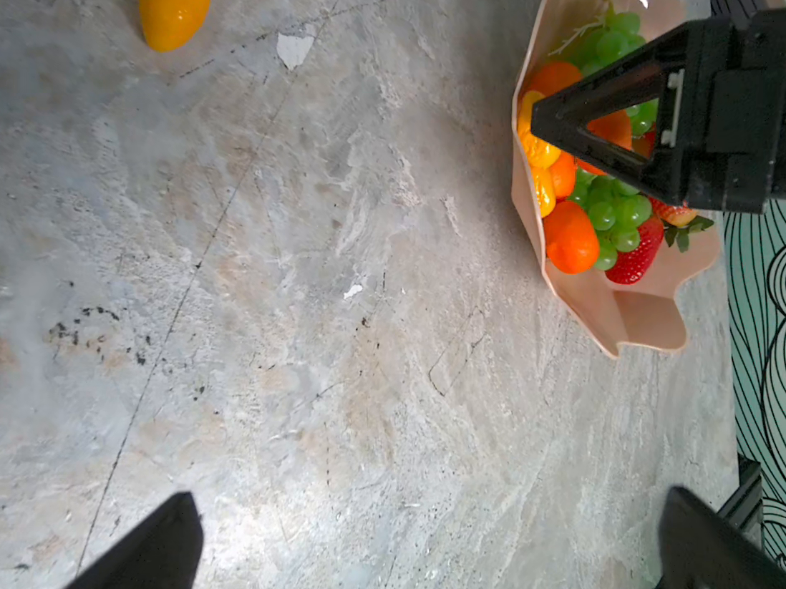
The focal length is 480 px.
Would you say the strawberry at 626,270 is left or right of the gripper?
right

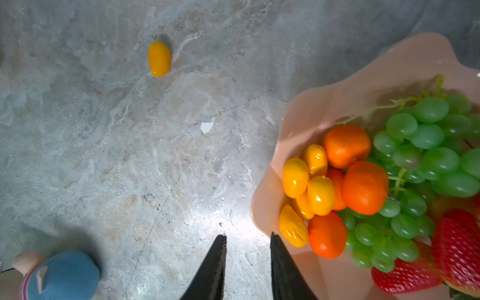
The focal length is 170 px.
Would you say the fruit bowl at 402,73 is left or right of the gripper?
right

